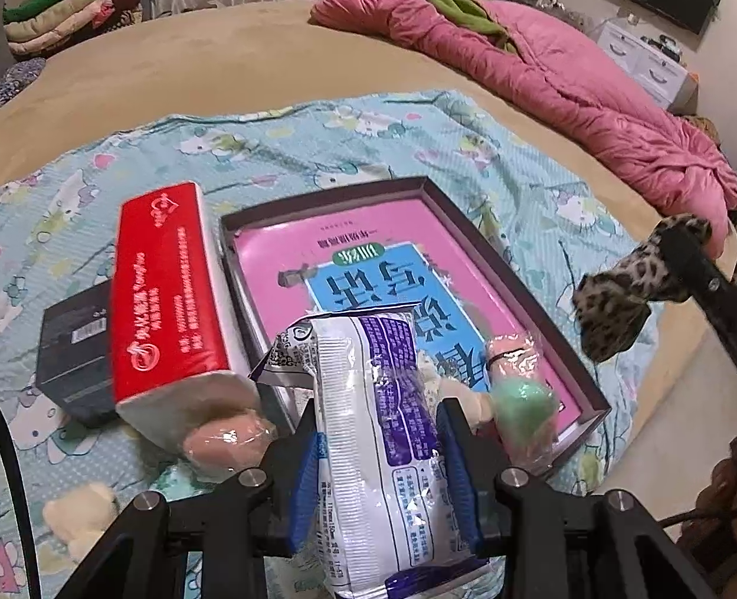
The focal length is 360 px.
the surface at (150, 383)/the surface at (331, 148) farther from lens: The surface at (331, 148).
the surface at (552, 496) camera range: 0.064 m.
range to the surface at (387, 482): 0.095 m.
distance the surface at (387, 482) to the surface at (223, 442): 0.115 m.
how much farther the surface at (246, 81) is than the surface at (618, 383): 0.269 m.
